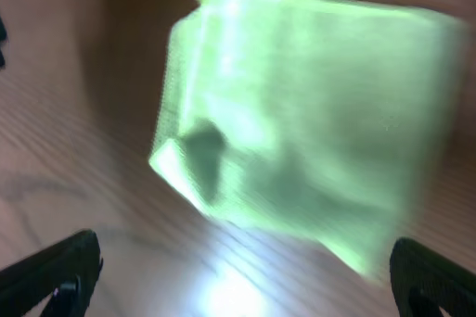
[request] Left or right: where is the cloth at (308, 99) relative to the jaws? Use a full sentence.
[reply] The side of the gripper that the cloth at (308, 99) is on is the right.
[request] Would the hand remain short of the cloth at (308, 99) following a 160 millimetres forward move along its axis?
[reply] No.
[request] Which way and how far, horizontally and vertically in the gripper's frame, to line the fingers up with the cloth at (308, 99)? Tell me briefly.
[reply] Move the gripper 38 millimetres right and 24 millimetres up.
